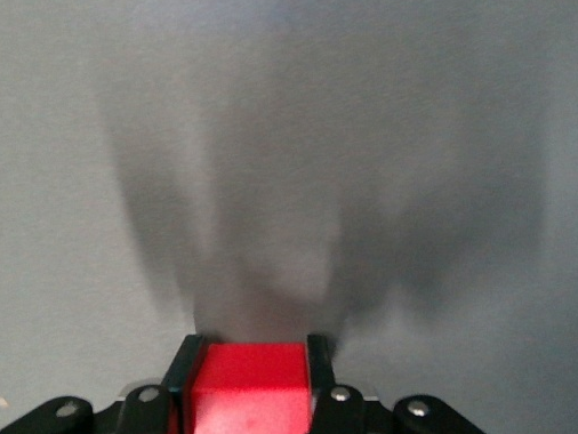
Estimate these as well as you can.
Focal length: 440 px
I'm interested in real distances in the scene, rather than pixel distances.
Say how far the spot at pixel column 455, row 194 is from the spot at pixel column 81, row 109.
4.9 inches
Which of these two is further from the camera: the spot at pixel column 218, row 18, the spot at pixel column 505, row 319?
The spot at pixel column 505, row 319
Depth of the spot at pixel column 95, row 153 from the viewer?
5.7 inches
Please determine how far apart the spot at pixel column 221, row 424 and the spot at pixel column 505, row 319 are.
4.0 inches
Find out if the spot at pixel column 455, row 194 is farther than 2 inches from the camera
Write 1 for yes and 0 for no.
1
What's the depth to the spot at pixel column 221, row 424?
5.1 inches
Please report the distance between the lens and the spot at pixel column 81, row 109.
5.5 inches
